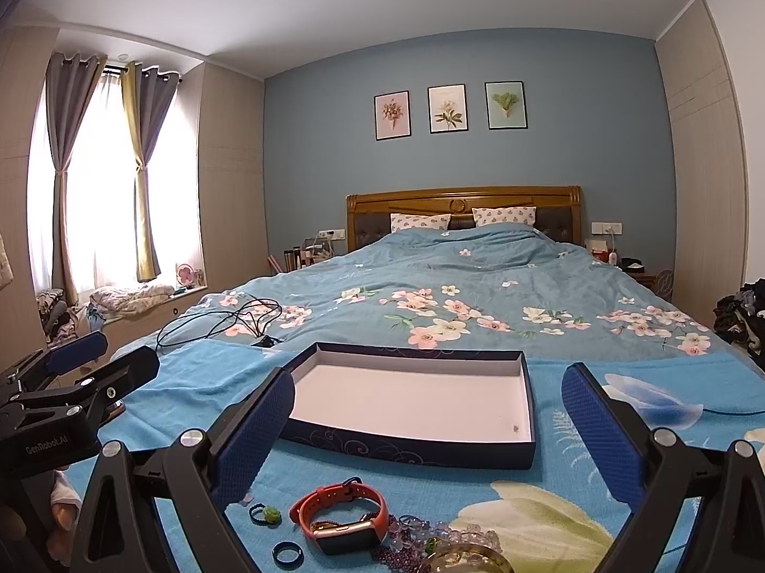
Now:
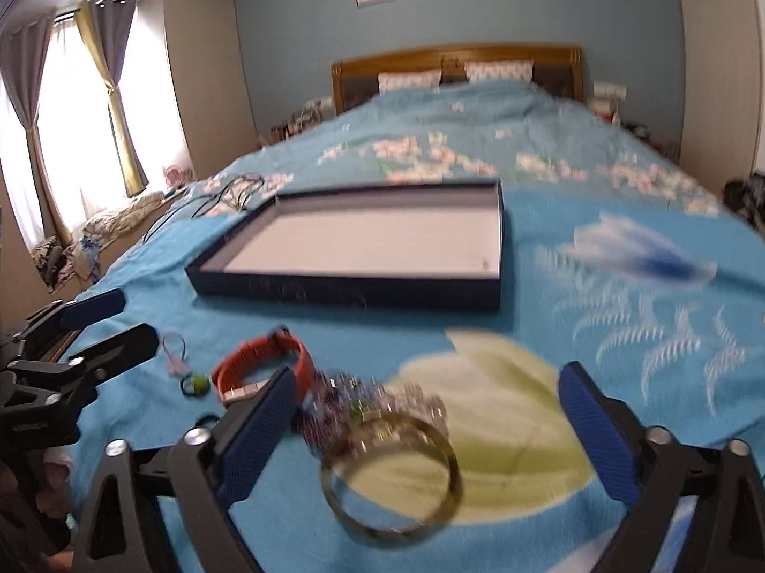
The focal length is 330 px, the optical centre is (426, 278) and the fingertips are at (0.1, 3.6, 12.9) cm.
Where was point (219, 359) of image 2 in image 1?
[288, 497]
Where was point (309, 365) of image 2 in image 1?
[386, 512]
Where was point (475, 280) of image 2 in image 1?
[510, 443]
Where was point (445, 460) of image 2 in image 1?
out of view
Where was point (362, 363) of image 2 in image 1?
[427, 508]
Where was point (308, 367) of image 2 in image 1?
[385, 513]
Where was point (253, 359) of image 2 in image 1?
[326, 501]
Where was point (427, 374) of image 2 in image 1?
[481, 516]
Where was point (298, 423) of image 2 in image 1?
[378, 554]
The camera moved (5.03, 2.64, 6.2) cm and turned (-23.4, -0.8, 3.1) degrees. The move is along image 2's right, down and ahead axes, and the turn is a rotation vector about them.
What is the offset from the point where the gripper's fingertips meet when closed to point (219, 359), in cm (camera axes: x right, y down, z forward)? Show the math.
Match in image 1: (288, 497)
Lens distortion: too large to triangulate
Estimated depth ≈ 20.7 cm
Right of the camera ≈ -15.5 cm
Down from the camera ≈ 6.1 cm
From the fingertips = (right, down, depth) - fingertips = (-15.5, 6.1, 20.7) - (0.1, 3.6, 12.9) = (-15.6, 2.5, 7.8) cm
Between the fingers? no
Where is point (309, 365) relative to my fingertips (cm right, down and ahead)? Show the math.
Match in image 1: (386, 512)
Lens distortion: large, but it mostly cancels out here
Corrected for the turn = (386, 512) rotated by (23.4, 0.8, -3.1) degrees = (404, 349)
Disparity in x = 404 - 309 = 95 px
Pixels from centre = 404 - 426 = -22 px
Depth = (focal length * move right - pixels from centre * move ahead) / disparity = (330 * 5.03 - (-22) * 6.2) / 95 = (1659.9 - (-136.4)) / 95 = 1796.3 / 95 = 18.9 cm
Right of the camera ≈ -7.2 cm
Down from the camera ≈ 5.4 cm
From the fingertips = (right, down, depth) - fingertips = (-7.2, 5.4, 18.9) - (0.1, 3.6, 12.9) = (-7.3, 1.8, 6.0) cm
Between the fingers? no
